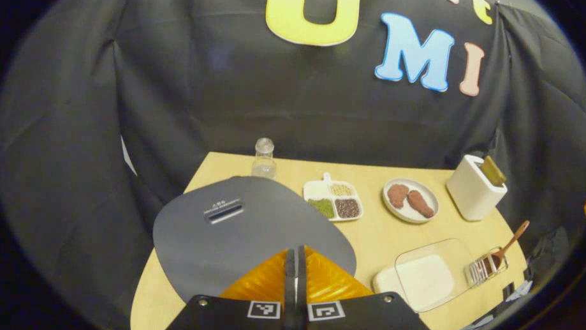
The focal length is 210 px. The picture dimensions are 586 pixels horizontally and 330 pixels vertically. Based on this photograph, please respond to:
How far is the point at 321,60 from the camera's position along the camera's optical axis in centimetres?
57.0

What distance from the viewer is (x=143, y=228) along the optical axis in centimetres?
69.3

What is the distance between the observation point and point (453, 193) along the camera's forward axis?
628 mm

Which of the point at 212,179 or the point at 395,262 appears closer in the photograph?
the point at 395,262

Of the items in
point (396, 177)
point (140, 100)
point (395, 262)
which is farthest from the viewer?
point (396, 177)

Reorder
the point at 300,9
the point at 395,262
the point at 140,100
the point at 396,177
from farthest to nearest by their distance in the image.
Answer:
the point at 396,177
the point at 140,100
the point at 300,9
the point at 395,262

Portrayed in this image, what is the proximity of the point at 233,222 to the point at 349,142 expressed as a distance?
636mm

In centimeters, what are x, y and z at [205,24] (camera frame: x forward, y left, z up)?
(45.2, 28.5, 49.7)

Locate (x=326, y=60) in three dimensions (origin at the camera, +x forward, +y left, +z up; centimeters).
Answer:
(57.2, -10.9, 38.2)

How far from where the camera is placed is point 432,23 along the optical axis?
1.501 ft

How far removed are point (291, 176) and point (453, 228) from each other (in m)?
0.62

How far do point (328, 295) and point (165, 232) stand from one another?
0.761ft

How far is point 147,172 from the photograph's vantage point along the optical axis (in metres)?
0.77

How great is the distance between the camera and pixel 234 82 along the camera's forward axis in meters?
0.59

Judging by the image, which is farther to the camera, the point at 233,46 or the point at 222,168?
the point at 222,168

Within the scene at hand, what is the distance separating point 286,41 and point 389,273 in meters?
0.76

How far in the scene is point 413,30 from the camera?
1.624ft

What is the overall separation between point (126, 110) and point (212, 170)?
43.9 cm

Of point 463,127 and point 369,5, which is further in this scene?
point 463,127

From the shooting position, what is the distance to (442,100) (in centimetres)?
67.9

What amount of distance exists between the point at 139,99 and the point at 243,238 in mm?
692

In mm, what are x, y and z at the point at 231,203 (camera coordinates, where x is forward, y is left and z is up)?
(279, 89, -63)

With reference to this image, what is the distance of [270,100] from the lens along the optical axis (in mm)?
645
